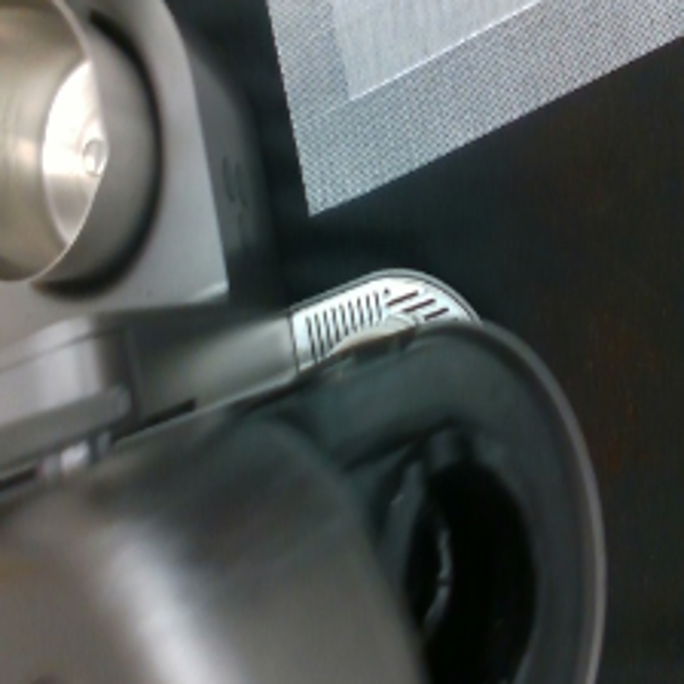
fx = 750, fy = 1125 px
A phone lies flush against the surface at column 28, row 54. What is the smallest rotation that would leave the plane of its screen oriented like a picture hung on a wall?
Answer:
13°
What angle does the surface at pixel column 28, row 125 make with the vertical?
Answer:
18°
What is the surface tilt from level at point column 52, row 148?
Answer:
6°
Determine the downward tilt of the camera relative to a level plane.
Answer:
81°
